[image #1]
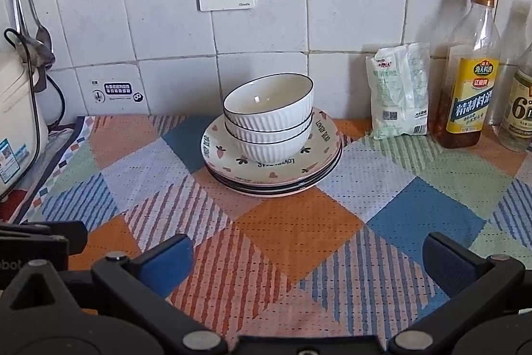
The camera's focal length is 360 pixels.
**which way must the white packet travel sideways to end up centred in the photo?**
left

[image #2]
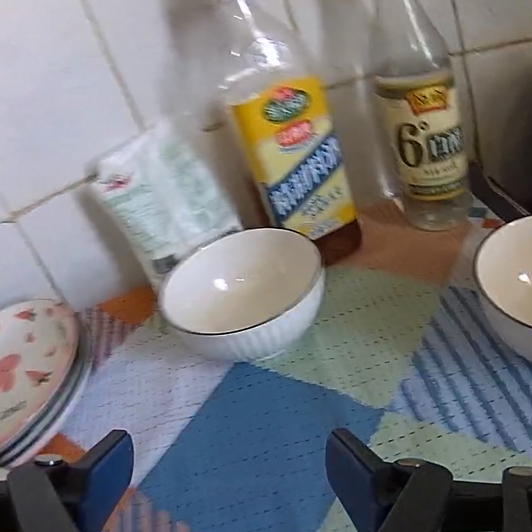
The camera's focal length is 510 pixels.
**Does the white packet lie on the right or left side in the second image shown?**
left

